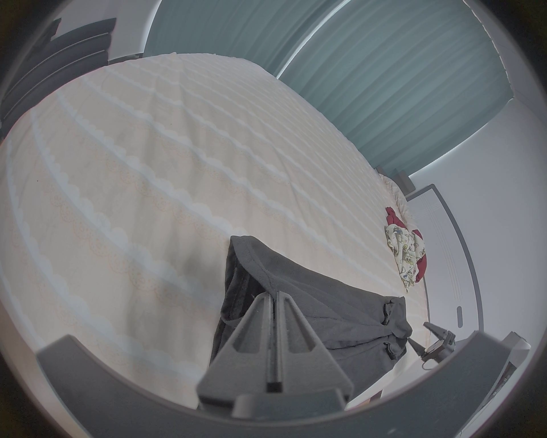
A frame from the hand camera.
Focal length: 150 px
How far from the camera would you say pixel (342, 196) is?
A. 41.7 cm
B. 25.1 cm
A
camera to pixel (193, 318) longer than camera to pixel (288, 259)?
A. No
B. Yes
A
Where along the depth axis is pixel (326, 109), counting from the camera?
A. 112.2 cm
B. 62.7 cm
A
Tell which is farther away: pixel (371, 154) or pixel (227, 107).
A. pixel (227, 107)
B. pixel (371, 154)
B
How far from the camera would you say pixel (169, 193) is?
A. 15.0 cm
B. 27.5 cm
A
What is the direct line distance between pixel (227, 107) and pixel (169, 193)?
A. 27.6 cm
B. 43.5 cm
A
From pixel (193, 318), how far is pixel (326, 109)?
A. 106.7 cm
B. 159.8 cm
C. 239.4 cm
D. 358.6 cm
B
